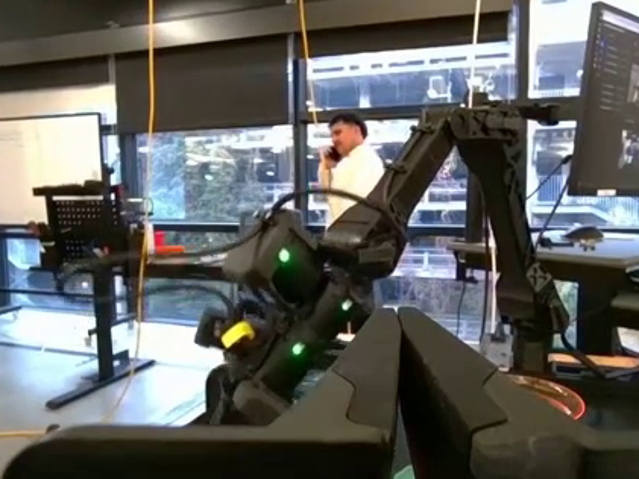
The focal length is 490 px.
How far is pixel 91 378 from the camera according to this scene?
3183 millimetres

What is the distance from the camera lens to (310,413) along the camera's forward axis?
61mm

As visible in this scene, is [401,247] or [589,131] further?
[589,131]

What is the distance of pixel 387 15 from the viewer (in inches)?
123.86

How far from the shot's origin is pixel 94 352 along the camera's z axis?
3603 mm

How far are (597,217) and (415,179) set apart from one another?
297.4 cm

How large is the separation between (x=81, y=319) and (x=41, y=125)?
1662 mm

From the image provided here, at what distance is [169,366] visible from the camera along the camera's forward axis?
3.321 m

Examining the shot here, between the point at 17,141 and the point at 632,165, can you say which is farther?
the point at 17,141

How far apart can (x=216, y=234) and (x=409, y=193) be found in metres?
3.350

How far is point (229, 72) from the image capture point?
140.49 inches

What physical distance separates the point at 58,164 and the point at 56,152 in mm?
98

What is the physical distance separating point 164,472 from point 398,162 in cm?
51.7

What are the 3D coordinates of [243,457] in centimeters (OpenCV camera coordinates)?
(-0.5, 1.6, 3.5)

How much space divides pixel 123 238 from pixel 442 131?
7.197ft

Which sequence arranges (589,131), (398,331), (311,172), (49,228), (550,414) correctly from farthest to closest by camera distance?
(311,172) → (49,228) → (589,131) → (398,331) → (550,414)

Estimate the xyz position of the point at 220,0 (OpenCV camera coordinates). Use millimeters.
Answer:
(-696, -1697, 3523)

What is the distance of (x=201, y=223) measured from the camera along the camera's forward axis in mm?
3777

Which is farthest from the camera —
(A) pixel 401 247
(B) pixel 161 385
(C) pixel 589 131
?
(B) pixel 161 385

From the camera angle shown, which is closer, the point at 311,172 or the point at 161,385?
the point at 161,385

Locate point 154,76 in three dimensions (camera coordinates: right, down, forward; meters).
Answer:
(-1.235, -1.223, 3.751)

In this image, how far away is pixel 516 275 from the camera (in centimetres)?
65.1

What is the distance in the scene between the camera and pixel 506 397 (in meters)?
0.064
